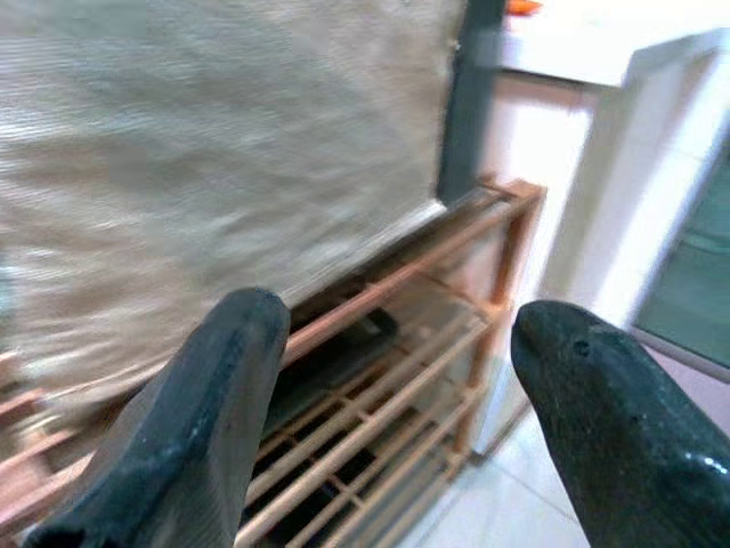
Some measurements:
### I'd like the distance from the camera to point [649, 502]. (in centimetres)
6.0

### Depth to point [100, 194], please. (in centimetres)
20.6

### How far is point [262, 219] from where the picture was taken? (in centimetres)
27.9

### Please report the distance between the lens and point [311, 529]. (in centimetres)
57.2

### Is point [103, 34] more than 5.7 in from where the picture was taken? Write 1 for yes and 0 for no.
1

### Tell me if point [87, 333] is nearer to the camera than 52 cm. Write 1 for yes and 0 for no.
1

